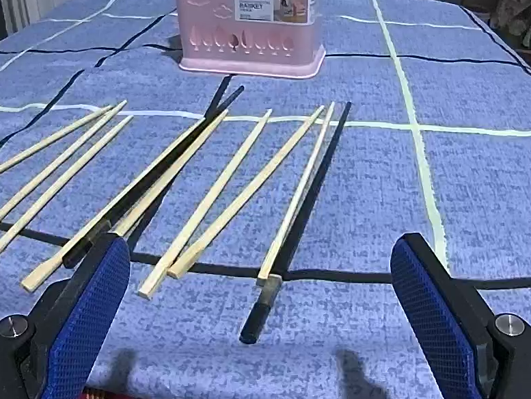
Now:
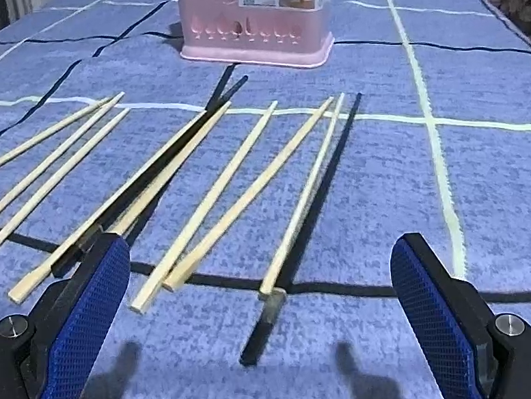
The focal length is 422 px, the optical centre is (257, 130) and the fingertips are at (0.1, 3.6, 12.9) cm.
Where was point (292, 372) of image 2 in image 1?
[288, 347]
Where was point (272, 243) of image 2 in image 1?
[268, 235]
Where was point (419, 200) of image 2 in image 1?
[404, 198]
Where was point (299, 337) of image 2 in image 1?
[294, 318]
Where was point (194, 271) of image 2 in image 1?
[196, 261]
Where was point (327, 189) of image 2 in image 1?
[319, 189]
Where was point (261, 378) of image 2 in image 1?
[260, 352]
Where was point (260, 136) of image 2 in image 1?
[256, 141]
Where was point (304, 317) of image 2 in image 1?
[298, 300]
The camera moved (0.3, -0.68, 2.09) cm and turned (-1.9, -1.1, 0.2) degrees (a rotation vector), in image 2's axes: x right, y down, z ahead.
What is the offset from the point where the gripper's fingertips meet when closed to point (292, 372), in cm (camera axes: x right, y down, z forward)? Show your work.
Match in image 1: (288, 347)
Lens distortion: too large to triangulate
Depth ≈ 14.0 cm
Right of the camera ≈ 1.3 cm
Down from the camera ≈ 9.1 cm
From the fingertips = (right, down, depth) - fingertips = (1.3, 9.1, 14.0) - (0.1, 3.6, 12.9) = (1.2, 5.5, 1.1) cm
Between the fingers? no
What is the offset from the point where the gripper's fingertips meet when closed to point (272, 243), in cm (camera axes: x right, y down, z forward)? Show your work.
Match in image 1: (268, 235)
Lens distortion: small
Corrected for the turn = (268, 235) rotated by (1.9, 1.1, -0.2) degrees = (276, 220)
Parallax in y = 220 - 243 = -23 px
Pixels from centre = 220 - 130 = 90 px
Depth = (focal length × move down - pixels from centre × move ahead) / parallax = (422 × (-0.68) - 90 × 2.09) / (-23) = (-286.96 - 188.1) / (-23) = -475.06 / (-23) = 20.7 cm
Right of the camera ≈ 0.8 cm
Down from the camera ≈ 5.7 cm
From the fingertips = (right, down, depth) - fingertips = (0.8, 5.7, 20.7) - (0.1, 3.6, 12.9) = (0.7, 2.1, 7.8) cm
Between the fingers? no
